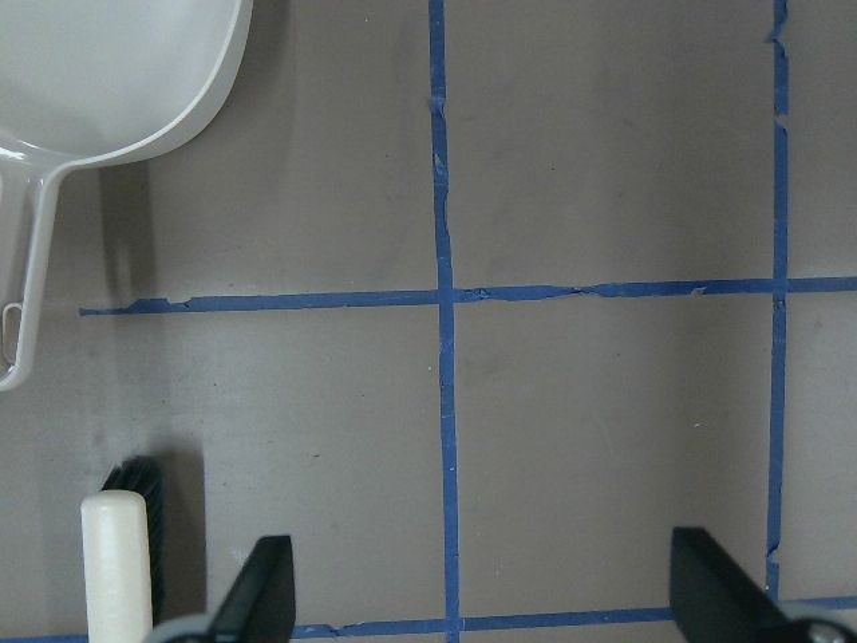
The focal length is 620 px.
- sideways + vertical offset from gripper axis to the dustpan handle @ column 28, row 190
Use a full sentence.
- In the wrist camera view, aligning the jaws with the dustpan handle takes a move of 9.7 inches left and 4.4 inches up.
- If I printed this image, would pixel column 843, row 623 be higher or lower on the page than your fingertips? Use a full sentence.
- In the image, pixel column 843, row 623 appears lower than the fingertips.
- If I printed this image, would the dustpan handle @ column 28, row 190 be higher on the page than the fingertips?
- Yes.
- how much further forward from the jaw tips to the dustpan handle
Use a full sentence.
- Along where the gripper points, the separation between its tips and the dustpan handle is 8.4 inches.
